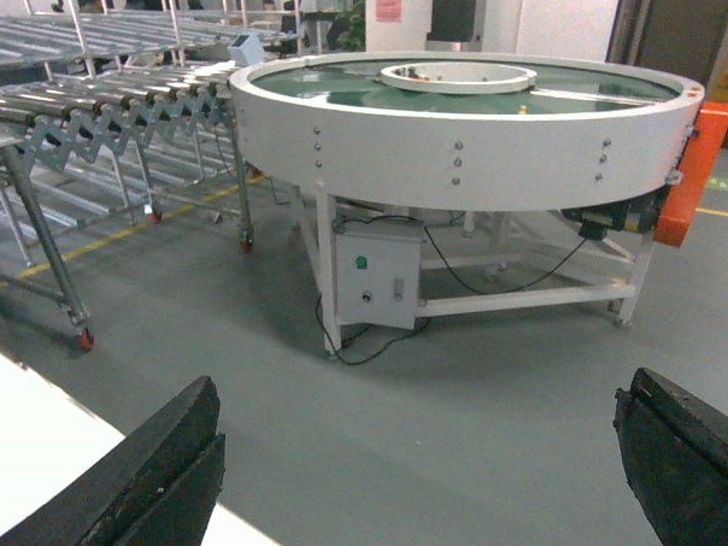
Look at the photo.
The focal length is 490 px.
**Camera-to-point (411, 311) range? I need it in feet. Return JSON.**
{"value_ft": 5.1}

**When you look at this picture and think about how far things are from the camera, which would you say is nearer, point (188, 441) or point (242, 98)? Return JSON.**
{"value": "point (188, 441)"}

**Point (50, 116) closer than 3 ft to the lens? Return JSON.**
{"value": false}

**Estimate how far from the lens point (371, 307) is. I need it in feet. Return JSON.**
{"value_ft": 5.2}

